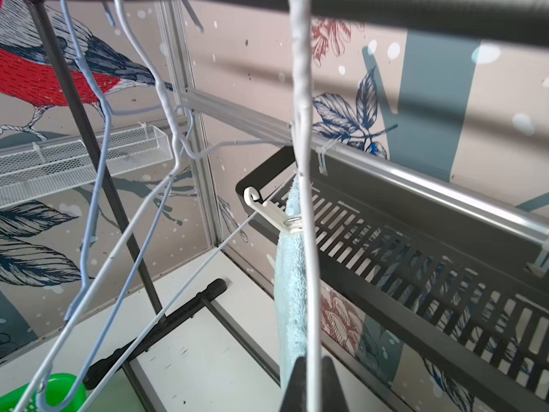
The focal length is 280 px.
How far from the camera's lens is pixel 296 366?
0.087 meters

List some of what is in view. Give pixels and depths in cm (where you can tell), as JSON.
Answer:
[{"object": "white hanger", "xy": [305, 177]}, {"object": "black slotted basket", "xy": [458, 273], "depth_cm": 28.5}]

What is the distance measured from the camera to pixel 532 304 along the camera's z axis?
243mm

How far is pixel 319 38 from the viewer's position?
411 mm

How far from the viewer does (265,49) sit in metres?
0.502

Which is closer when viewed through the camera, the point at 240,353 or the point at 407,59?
the point at 407,59

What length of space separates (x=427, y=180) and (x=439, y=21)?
274 millimetres

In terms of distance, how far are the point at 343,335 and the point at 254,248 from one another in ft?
1.061

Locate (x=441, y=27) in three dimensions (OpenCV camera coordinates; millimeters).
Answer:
(45, -44, 71)

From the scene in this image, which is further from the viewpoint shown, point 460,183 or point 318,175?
point 318,175

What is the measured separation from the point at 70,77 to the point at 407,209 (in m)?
0.472

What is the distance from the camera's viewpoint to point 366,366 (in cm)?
57.9

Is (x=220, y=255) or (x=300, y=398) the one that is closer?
(x=300, y=398)

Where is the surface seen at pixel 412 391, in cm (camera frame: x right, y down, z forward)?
(26.2, 32.9, 50.6)

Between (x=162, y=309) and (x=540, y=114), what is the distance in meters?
0.709

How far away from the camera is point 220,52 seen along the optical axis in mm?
600

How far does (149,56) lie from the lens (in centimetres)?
67.2

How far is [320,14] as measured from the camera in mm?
96
